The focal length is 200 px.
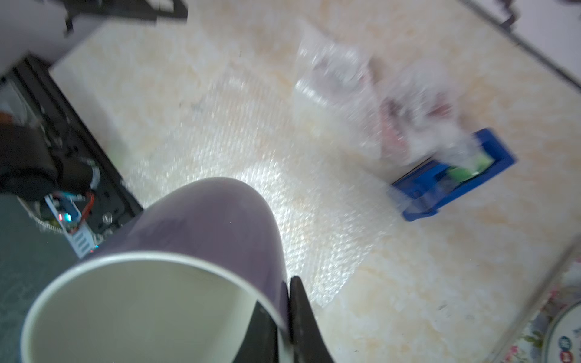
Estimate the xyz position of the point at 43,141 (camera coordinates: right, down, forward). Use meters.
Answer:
(-0.363, -0.046, 0.306)

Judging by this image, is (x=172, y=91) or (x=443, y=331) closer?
(x=443, y=331)

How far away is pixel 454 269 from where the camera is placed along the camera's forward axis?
0.328 metres

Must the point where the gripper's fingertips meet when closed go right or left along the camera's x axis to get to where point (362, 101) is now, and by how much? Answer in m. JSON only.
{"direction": "right", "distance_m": 0.112}

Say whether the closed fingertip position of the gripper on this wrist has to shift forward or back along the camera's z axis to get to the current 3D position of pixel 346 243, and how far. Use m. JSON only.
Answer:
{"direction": "forward", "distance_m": 0.249}

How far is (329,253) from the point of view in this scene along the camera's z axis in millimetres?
343

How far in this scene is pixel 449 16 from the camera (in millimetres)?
406

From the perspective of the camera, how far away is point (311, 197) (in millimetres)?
360

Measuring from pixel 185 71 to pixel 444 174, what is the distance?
49.5 centimetres

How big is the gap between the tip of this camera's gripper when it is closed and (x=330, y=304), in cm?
28.5

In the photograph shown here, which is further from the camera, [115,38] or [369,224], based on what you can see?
[115,38]

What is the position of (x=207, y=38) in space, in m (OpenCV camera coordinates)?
(-0.161, -0.269, 0.429)

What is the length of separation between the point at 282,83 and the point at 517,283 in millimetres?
500

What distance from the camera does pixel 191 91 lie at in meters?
0.409

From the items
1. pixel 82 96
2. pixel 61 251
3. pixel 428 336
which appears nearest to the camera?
pixel 428 336

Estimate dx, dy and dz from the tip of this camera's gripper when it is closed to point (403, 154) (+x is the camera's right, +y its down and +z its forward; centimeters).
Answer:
(16.2, -7.7, 18.1)

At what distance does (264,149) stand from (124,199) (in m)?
0.273

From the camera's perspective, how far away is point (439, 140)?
0.867ft

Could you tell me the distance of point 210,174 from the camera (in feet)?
1.241

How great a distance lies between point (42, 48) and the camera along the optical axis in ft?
1.449

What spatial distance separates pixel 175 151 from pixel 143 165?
0.065 m

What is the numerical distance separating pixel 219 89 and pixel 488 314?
581 mm

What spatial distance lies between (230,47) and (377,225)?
1.410ft

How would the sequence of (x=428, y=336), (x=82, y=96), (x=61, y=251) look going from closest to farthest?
1. (x=428, y=336)
2. (x=61, y=251)
3. (x=82, y=96)

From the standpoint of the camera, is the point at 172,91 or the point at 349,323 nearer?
the point at 349,323

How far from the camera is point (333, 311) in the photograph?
0.327 m

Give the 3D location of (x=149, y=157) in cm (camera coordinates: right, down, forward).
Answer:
(-25.7, -3.1, 39.1)
